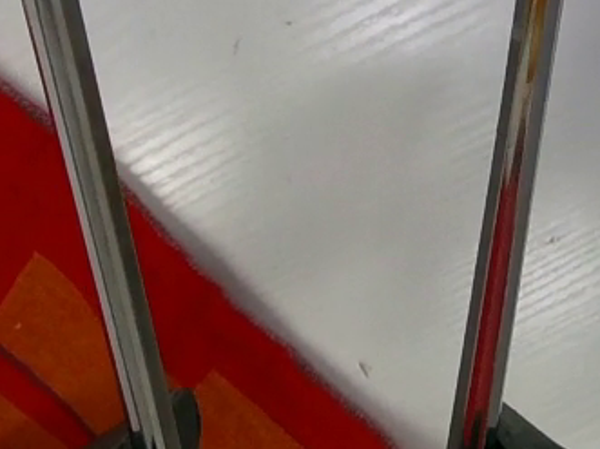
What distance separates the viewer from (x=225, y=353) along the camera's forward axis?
0.262 metres

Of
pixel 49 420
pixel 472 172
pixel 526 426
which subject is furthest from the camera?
pixel 49 420

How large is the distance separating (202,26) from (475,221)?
0.382 ft

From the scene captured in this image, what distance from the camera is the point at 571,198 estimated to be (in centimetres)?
25.1

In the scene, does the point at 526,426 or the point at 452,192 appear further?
the point at 452,192

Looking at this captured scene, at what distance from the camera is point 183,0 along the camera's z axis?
25.3 centimetres

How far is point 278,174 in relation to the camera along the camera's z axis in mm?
260

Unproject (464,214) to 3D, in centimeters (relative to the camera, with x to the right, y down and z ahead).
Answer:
(5.9, -0.3, 25.6)

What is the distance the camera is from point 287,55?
0.830 feet

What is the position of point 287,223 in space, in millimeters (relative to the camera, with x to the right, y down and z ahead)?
(-4, 0, 263)

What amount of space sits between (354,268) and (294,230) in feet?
0.085

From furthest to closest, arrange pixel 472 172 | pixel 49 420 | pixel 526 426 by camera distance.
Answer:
pixel 49 420 → pixel 472 172 → pixel 526 426

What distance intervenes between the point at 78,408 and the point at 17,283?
52mm

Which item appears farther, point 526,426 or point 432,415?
point 432,415

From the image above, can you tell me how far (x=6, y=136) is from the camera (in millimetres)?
258

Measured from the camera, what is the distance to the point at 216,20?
0.253m

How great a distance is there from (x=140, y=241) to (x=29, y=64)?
72mm

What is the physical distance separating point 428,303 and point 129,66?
0.135 m

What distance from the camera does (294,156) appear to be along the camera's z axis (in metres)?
0.259

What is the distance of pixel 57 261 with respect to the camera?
10.39 inches

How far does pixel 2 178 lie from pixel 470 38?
168 millimetres

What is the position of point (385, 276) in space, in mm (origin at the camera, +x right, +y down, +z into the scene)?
(32, 19, 263)
